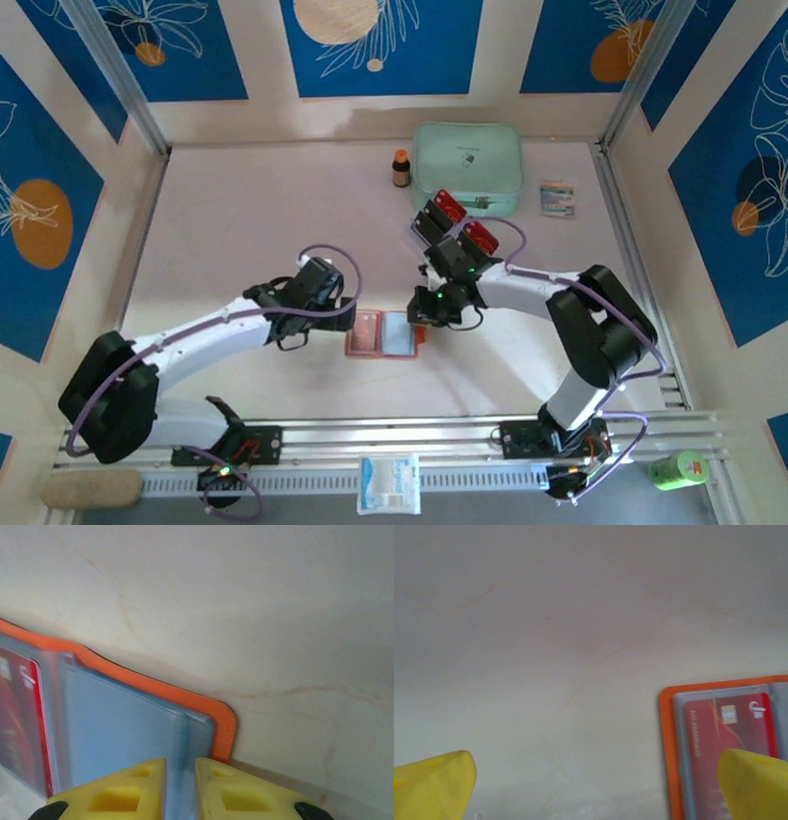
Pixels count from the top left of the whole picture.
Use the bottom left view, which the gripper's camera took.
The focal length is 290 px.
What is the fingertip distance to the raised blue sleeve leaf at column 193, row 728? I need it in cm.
1.5cm.

